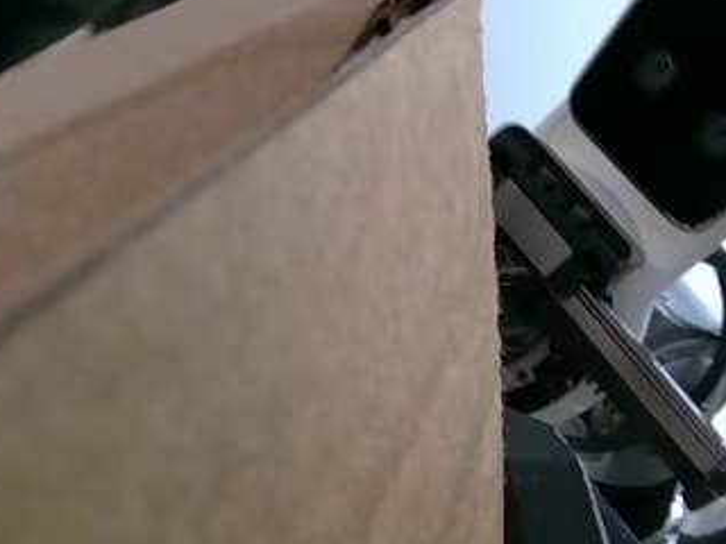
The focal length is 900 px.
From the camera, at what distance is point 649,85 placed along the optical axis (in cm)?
18.4

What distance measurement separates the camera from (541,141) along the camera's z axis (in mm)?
193

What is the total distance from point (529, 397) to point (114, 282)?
15.6 centimetres

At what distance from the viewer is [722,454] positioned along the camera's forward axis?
0.511 ft

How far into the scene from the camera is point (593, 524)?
67 mm

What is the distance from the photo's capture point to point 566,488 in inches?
2.77

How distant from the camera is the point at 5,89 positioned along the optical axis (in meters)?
0.082

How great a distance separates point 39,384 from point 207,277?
12mm

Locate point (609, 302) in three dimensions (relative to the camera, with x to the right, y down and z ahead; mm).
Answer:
(49, 6, 179)

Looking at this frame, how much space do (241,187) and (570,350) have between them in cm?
13.3

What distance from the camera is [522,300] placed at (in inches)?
7.02

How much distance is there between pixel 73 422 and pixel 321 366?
1.7 centimetres

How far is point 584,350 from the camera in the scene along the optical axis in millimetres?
173

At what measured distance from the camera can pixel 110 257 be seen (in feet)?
0.155

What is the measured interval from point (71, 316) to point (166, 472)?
0.033 ft

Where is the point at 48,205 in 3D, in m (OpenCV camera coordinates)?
(-0.019, -0.004, 0.056)

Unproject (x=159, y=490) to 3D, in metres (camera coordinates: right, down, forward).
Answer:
(-0.011, 0.012, 0.048)
